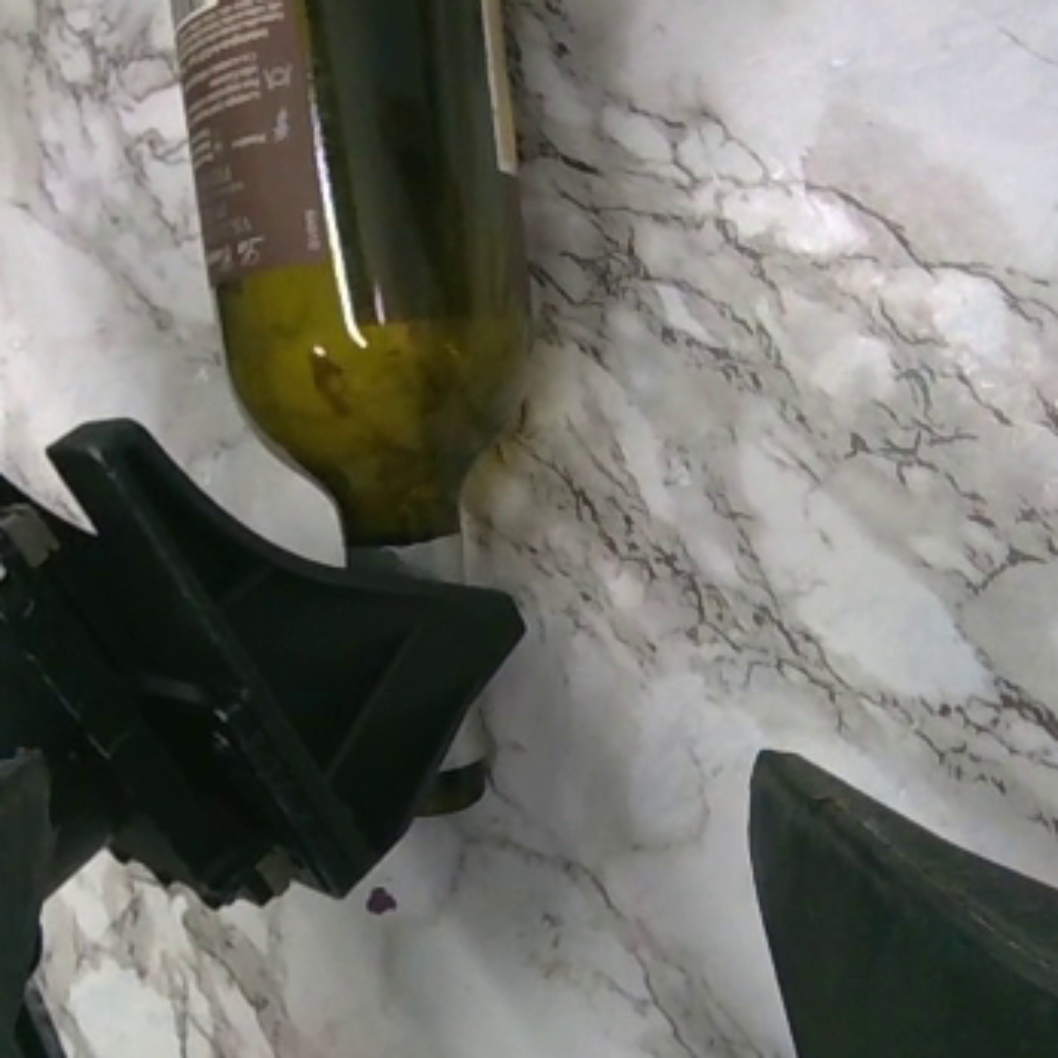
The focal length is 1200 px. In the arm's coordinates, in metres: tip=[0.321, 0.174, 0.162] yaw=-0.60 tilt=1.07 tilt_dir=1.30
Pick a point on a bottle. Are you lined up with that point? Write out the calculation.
Bottle: at (343, 47)
Spot straight below the gripper: (757, 767)
Offset right in the image ≈ -0.050 m
Offset up in the image ≈ 0.145 m
Image right, in the arm's axes = (cos(yaw), sin(yaw)) = (cos(-0.60), sin(-0.60)) = (0.825, -0.565)
Image up, in the arm's axes = (-sin(yaw), cos(yaw)) = (0.565, 0.825)
Move = offset right * image right + offset up * image up = -0.050 * (0.825, -0.565) + 0.145 * (0.565, 0.825) = (0.041, 0.148) m
New position = tip + move = (0.321, 0.174) + (0.041, 0.148) = (0.362, 0.322) m
Length of the move = sqrt(0.041^2 + 0.148^2) = 0.154 m
Lined up (within 0.02 m)? 0.154 >= 0.02, so no
